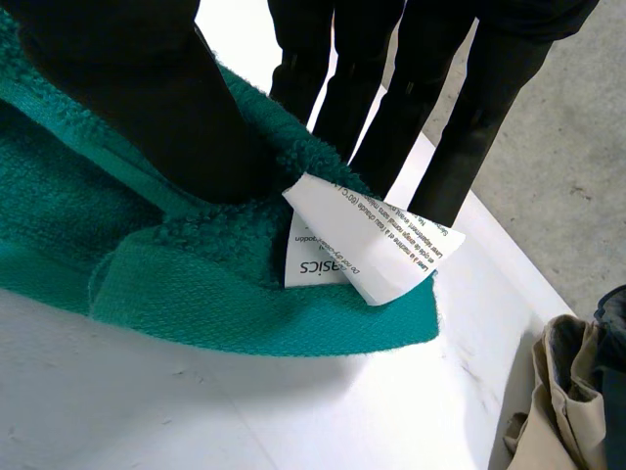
Need depth of the point at (x=88, y=336) from the camera. [mm]
117 millimetres

Need depth of the point at (x=101, y=430) from the camera. [mm]
105 millimetres

Need depth of the point at (x=123, y=413) from the camera. [mm]
111 millimetres

